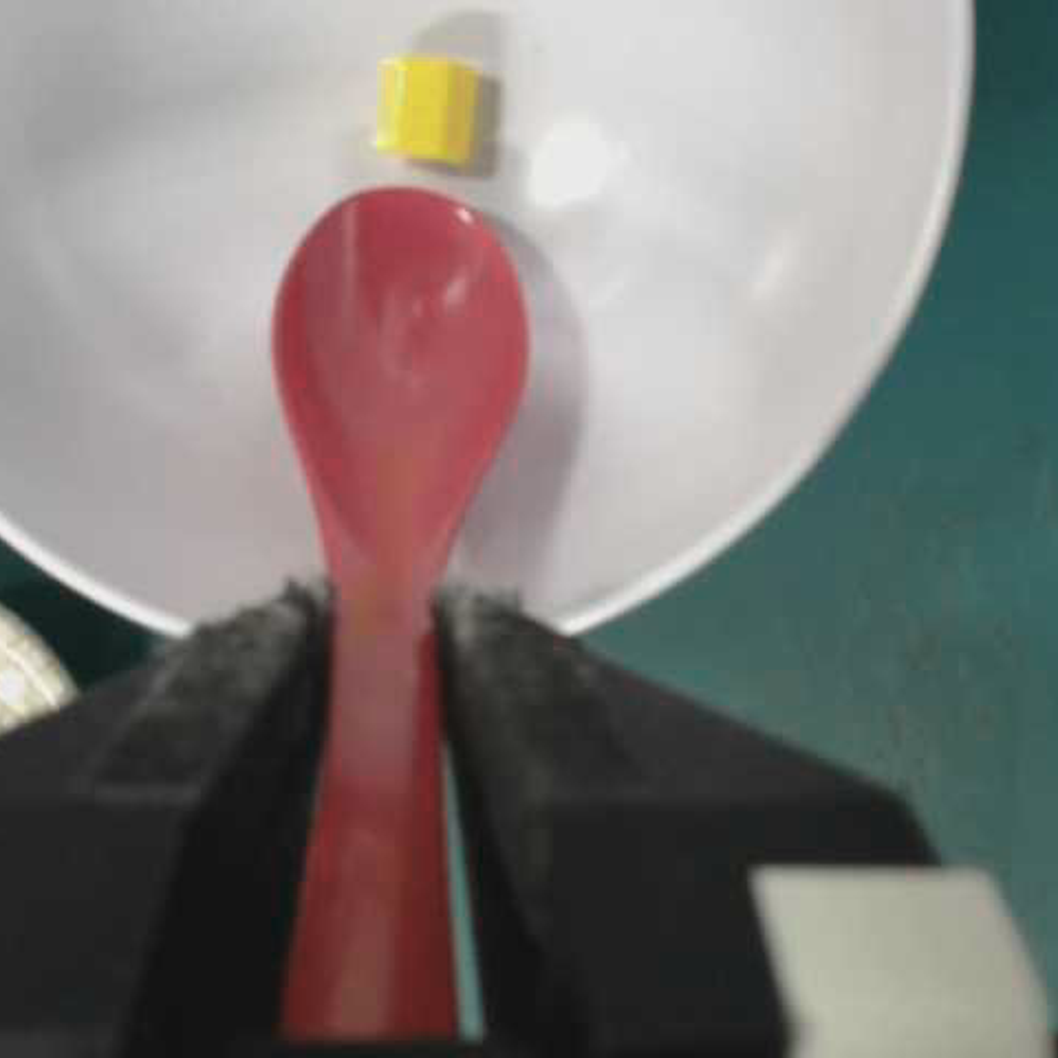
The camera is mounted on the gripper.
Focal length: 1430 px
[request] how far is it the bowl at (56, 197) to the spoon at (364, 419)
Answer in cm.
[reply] Looks like 7.1 cm.
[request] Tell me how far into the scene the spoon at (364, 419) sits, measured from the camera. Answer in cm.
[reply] The depth is 18.6 cm.
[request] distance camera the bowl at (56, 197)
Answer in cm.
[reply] The depth is 22.1 cm.
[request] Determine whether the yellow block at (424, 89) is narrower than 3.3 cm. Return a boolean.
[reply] true
